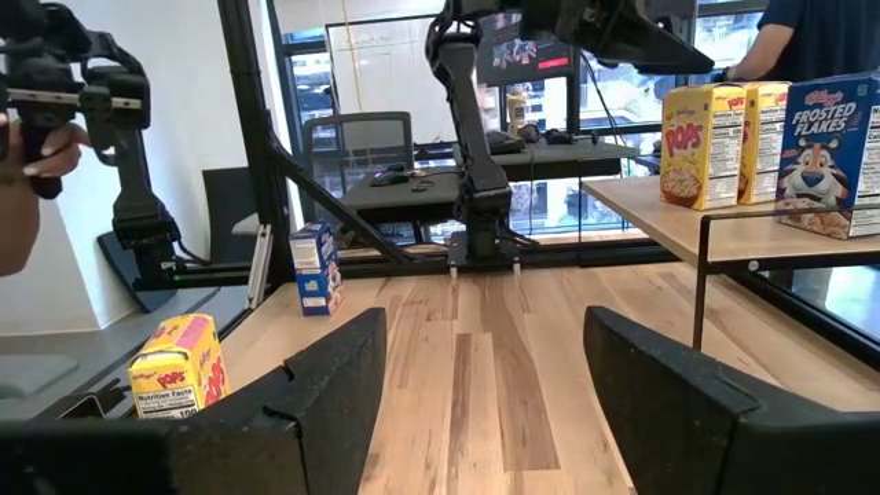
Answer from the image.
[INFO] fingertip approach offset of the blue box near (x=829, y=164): 258 mm
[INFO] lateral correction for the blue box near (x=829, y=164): Right: 292 mm
